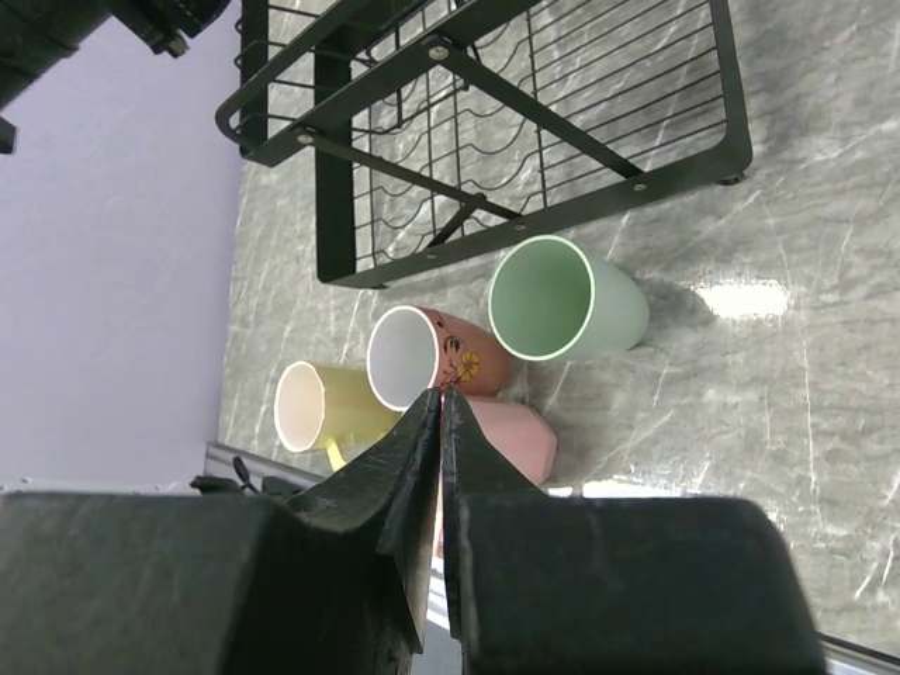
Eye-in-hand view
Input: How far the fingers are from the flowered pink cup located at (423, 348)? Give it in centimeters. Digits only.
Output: 31.6
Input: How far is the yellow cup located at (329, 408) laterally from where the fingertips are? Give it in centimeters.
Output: left: 10.9
